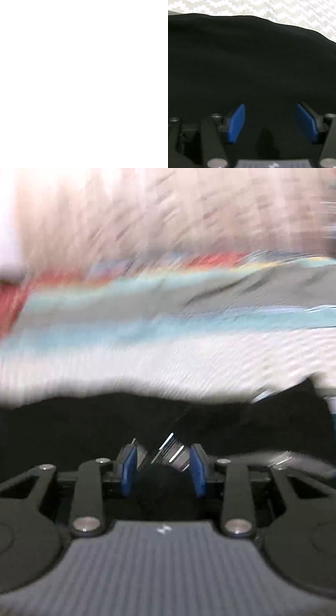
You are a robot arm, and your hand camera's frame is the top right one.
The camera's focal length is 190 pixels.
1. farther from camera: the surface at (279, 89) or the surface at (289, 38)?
The surface at (289, 38)
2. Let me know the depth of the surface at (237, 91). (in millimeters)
209 millimeters
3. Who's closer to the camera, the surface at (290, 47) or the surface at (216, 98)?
The surface at (216, 98)
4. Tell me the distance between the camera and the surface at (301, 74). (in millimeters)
256 millimeters
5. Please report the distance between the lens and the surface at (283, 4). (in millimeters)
363 millimeters
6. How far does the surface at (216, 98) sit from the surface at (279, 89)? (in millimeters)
78 millimeters
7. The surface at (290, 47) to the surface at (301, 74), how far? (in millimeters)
41 millimeters
